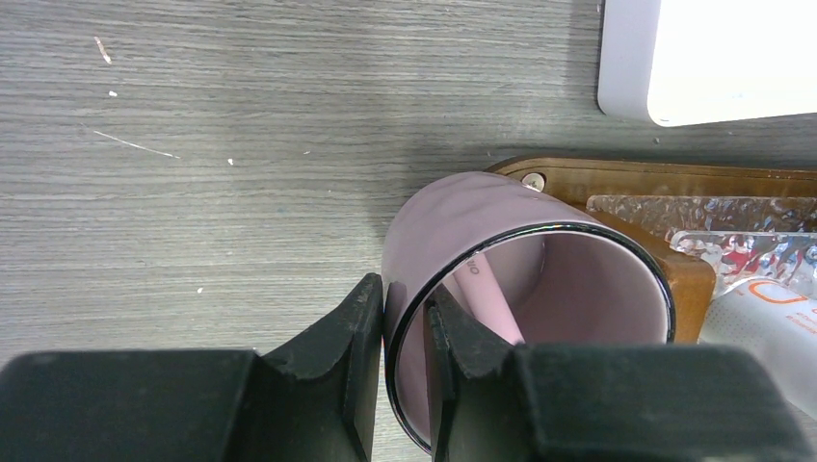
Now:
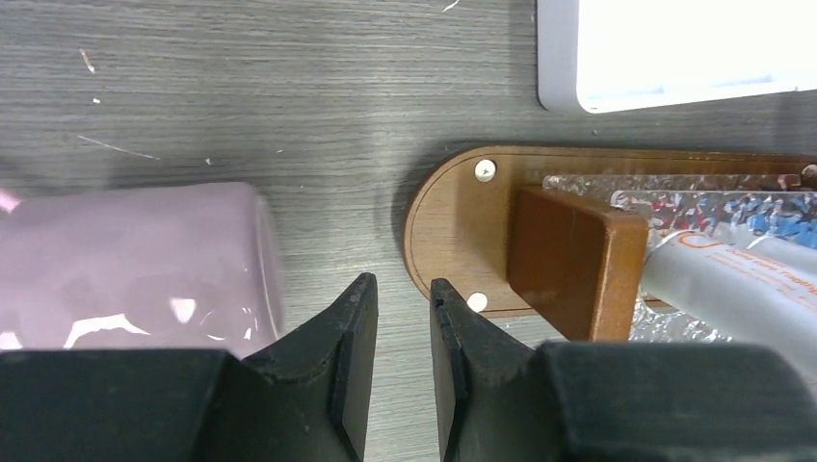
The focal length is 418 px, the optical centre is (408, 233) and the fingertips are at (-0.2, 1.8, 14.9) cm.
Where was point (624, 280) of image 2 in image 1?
[682, 336]
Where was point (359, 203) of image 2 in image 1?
[390, 211]
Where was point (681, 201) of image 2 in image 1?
[756, 245]
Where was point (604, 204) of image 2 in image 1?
[661, 243]
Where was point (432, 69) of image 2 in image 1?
[479, 66]
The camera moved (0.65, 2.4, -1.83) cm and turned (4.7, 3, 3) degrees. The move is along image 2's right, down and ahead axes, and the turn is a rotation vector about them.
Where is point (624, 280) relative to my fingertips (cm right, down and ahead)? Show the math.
Match in image 1: (682, 336)
Lens distortion: small
Corrected for the turn = (682, 336) rotated by (-4.7, -3, -3) degrees = (663, 355)
Parallax in y = 355 - 280 = 75 px
Pixels from centre = 355 - 233 = 122 px
Depth = (focal length × move down - pixels from centre × move ahead) / parallax = (418 × 2.4 - 122 × (-1.83)) / 75 = (1003.2 - (-223.26)) / 75 = 1226.46 / 75 = 16.4 cm
Right of the camera = (x - centre x) × depth / focal length = (624 - 408) × 16.4 / 418 = 8.5 cm
Down from the camera = (y - centre y) × depth / focal length = (280 - 233) × 16.4 / 418 = 1.8 cm
Offset = (right, down, depth) - fingertips = (8.5, 1.8, 16.4) - (-0.2, 1.8, 14.9) = (8.7, 0.0, 1.5) cm
Between the fingers? no
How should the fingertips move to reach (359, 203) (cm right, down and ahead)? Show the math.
Match in image 1: (390, 211)
Lens distortion: small
Corrected for the turn = (390, 211) rotated by (-4.7, -3, -3) degrees = (368, 247)
Parallax in y = 247 - 203 = 44 px
Pixels from centre = 247 - 233 = 14 px
Depth = (focal length × move down - pixels from centre × move ahead) / parallax = (418 × 2.4 - 14 × (-1.83)) / 44 = (1003.2 - (-25.62)) / 44 = 1028.82 / 44 = 23.4 cm
Right of the camera = (x - centre x) × depth / focal length = (359 - 408) × 23.4 / 418 = -2.7 cm
Down from the camera = (y - centre y) × depth / focal length = (203 - 233) × 23.4 / 418 = -1.7 cm
Offset = (right, down, depth) - fingertips = (-2.7, -1.7, 23.4) - (-0.2, 1.8, 14.9) = (-2.5, -3.5, 8.5) cm
Between the fingers? no
